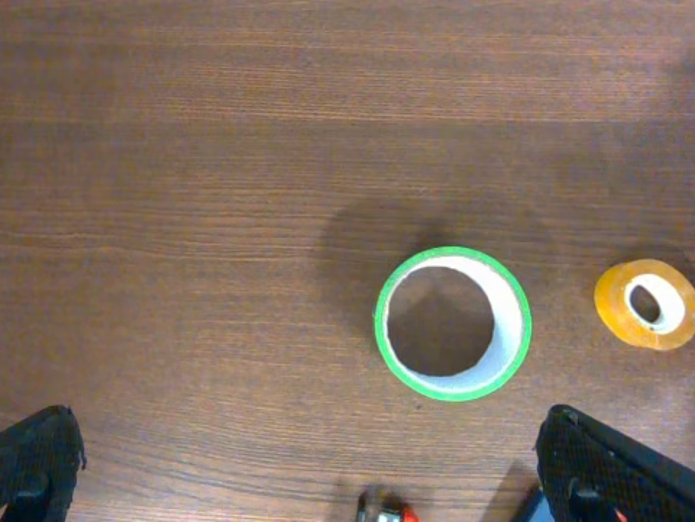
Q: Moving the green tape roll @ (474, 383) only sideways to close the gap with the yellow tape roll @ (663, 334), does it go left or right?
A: right
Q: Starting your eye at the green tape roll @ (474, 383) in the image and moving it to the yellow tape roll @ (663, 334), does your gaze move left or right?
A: right
